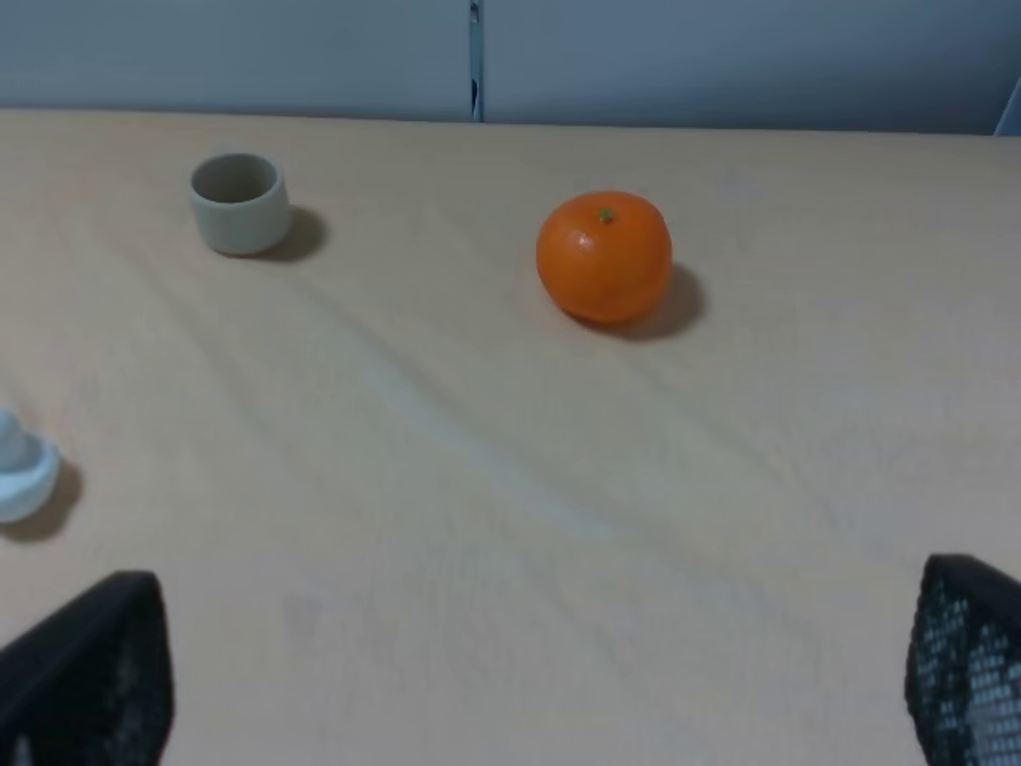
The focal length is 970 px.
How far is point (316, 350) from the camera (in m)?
0.529
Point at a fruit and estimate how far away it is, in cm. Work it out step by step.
Position in the image: (603, 248)
Edges: (536, 257), (670, 257)
Apparent span = 670 - 536 = 134 px
Actual span ≈ 7.3 cm
Depth = focal length * actual span / apparent span = 970 * 7.3 / 134 = 52.8 cm
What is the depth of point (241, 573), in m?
0.436
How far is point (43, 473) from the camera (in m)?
0.447
